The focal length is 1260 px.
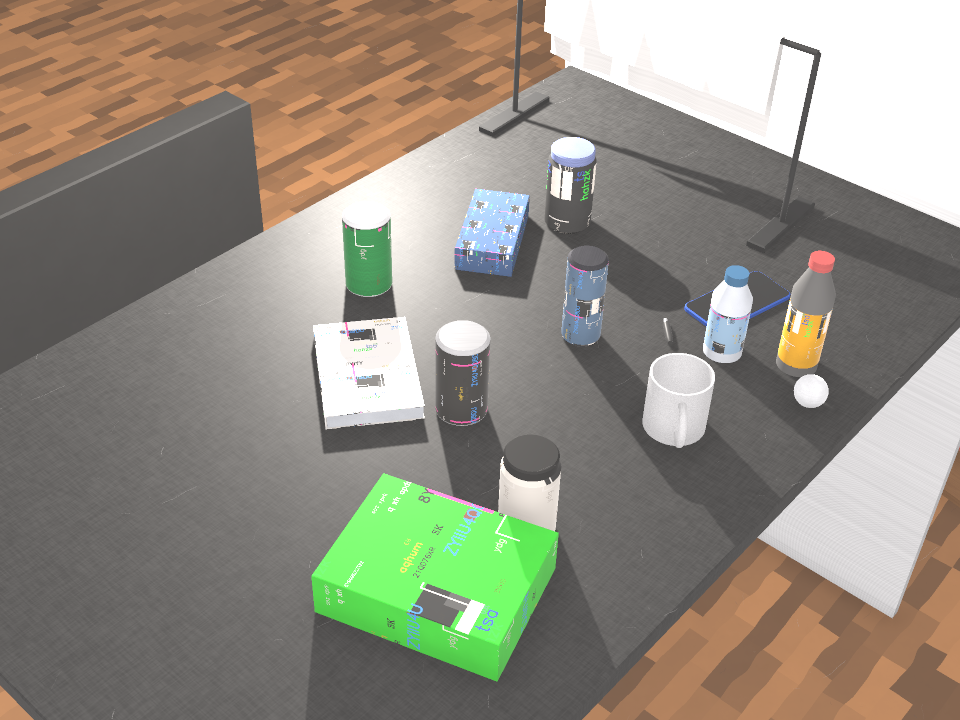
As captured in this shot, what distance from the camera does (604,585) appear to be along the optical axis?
1380mm

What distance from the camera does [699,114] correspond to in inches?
85.17

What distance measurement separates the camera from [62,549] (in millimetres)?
1400

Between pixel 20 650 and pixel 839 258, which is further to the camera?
pixel 839 258

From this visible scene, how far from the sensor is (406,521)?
1363 mm

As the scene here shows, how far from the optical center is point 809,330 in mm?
1604

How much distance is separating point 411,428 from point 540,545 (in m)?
0.290

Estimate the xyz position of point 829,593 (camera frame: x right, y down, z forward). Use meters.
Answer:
(0.688, 0.460, 2.478)

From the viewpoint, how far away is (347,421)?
155.8 centimetres

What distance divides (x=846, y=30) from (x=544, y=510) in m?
0.972

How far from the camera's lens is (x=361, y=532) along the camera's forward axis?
1.350 metres

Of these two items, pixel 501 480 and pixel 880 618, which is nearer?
pixel 501 480

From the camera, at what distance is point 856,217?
6.387 feet

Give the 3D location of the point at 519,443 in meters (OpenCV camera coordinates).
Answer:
(0.043, 0.091, 1.374)

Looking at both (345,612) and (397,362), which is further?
(397,362)

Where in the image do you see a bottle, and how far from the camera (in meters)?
(807,317), 1.592 meters

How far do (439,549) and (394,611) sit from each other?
89 millimetres

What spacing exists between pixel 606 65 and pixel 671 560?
90.6cm
